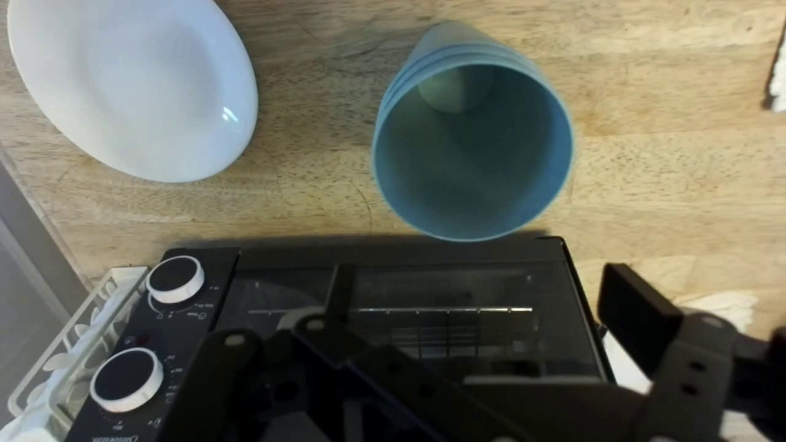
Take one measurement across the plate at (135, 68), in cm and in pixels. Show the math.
Actual size ≈ 17.3 cm
Edges: (29, 91), (256, 91)
Apparent size = 256 - 29 = 227 px
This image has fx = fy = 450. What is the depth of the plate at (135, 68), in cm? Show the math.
Depth = focal length · actual size / apparent size = 450 · 17.3 / 227 = 34.3 cm
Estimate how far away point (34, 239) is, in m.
0.439
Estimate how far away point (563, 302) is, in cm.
33.4
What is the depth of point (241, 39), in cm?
30.9
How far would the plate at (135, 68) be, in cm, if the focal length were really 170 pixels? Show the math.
Depth = focal length · actual size / apparent size = 170 · 17.3 / 227 = 13.0 cm
